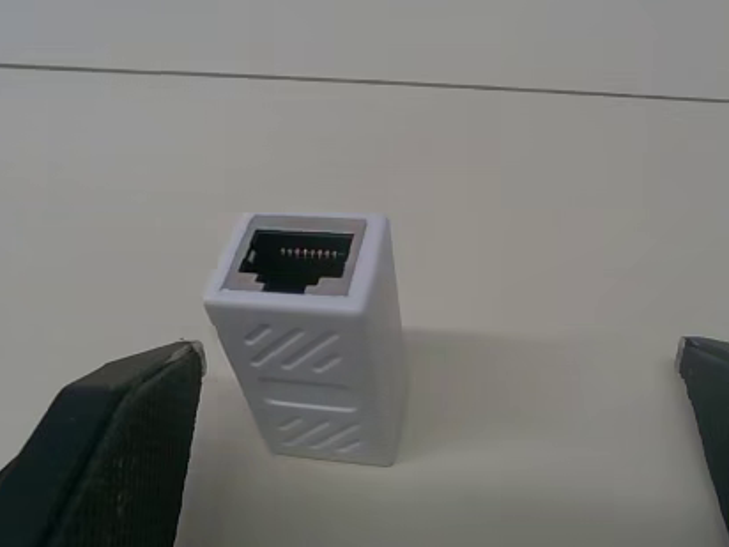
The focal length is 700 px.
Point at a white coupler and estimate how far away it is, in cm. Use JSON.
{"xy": [306, 337], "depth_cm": 9.1}
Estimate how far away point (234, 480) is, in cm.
11.1
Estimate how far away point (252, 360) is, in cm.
9.6
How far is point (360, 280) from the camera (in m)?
0.089
